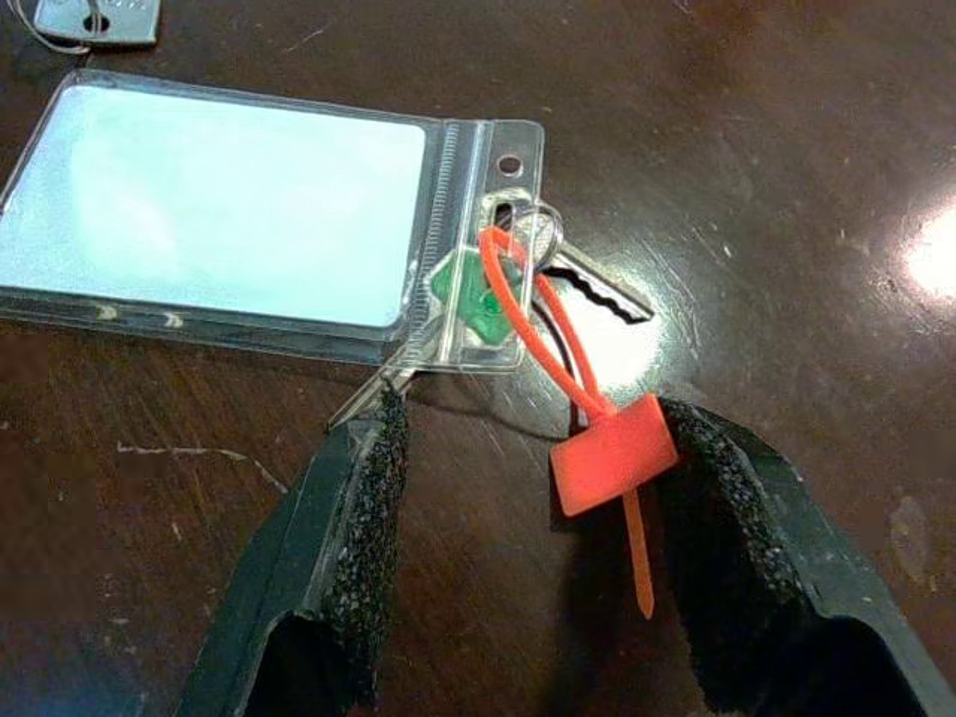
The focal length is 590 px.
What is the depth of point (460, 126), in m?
0.146
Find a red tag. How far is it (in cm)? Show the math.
Location: (629, 447)
Edges: (594, 425), (630, 490)
Size in the image = sqrt((630 - 594)^2 + (490 - 425)^2) = 74 px
Physical size: about 1.4 cm
Depth = focal length * physical size / size in the image = 590 * 1.4 / 74 = 11.2 cm
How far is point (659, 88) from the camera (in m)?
0.163
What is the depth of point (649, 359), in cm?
12.8
